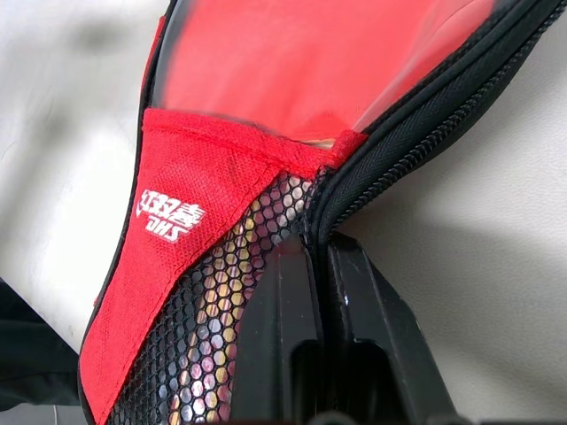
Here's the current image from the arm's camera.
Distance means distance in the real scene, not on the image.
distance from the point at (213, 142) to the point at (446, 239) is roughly 0.081 m
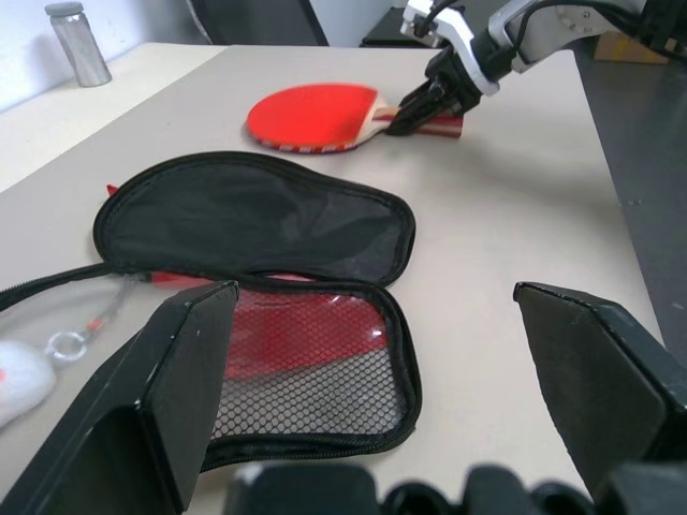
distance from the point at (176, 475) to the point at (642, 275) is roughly 0.337 m
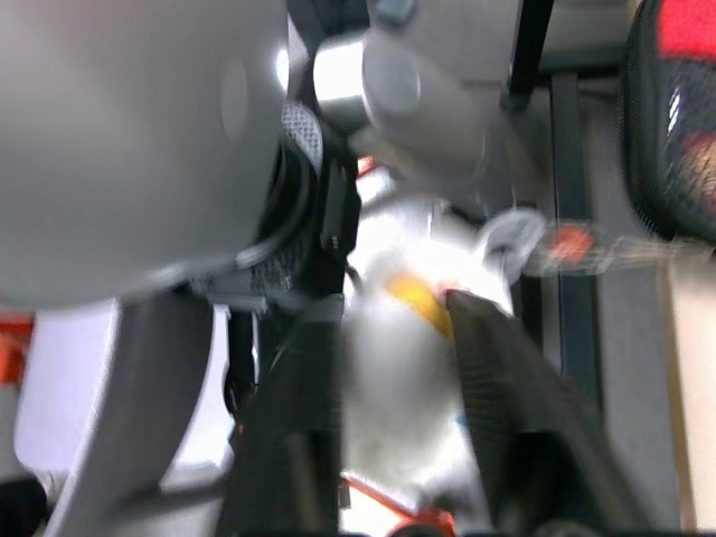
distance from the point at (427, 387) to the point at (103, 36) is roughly 0.089 m
